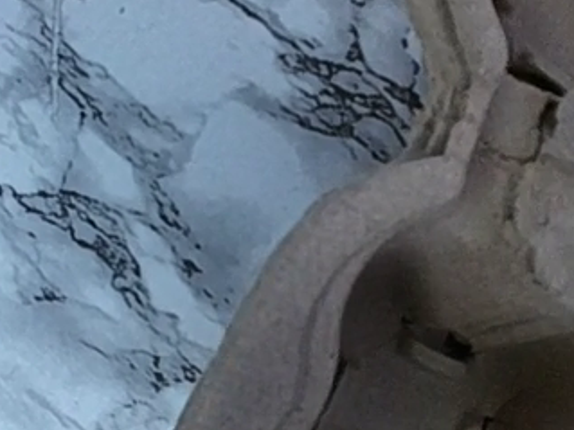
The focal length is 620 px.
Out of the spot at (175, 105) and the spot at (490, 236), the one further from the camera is the spot at (175, 105).
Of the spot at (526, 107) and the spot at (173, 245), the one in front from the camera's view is the spot at (526, 107).
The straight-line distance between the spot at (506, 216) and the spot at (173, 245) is 8.3 cm.
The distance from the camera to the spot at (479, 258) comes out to 10.2 cm.
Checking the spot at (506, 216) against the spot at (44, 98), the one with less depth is the spot at (506, 216).
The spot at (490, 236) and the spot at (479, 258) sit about 0.5 cm from each other.
